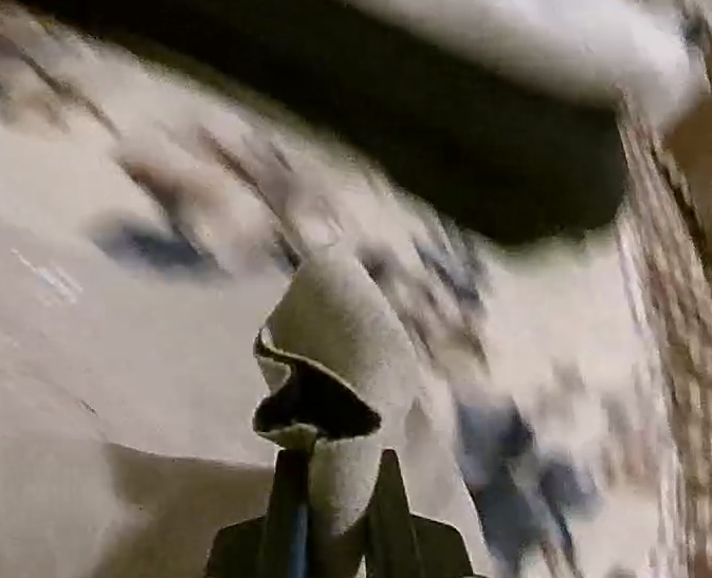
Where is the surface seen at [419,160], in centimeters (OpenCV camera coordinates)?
(3.9, -7.9, 39.0)

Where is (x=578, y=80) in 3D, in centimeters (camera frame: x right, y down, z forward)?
(13.2, -12.2, 35.2)

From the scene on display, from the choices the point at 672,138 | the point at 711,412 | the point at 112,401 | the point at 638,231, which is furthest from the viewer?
the point at 672,138

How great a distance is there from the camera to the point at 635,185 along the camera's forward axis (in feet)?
1.897

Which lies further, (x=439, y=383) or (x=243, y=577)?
(x=439, y=383)

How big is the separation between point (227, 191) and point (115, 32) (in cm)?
13.5

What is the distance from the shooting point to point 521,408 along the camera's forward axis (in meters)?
0.332

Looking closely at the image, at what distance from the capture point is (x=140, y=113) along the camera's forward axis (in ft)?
1.056

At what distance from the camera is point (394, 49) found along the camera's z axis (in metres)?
0.345

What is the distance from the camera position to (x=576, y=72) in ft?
1.133

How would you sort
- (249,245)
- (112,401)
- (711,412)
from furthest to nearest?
(711,412)
(249,245)
(112,401)

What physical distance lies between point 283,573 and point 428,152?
333 millimetres

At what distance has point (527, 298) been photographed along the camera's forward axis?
38.9 centimetres

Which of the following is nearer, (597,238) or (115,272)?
(115,272)

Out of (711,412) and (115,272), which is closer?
(115,272)

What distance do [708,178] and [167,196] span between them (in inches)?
62.73

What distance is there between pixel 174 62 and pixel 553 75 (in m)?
0.223

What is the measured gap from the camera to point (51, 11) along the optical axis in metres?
0.333

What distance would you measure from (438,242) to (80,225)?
0.665 feet

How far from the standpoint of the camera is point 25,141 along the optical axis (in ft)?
0.908

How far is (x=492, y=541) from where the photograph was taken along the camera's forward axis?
279 mm

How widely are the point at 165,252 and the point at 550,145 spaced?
0.777 feet

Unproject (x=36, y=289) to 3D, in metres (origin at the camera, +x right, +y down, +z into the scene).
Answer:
(-0.130, 0.000, 0.241)
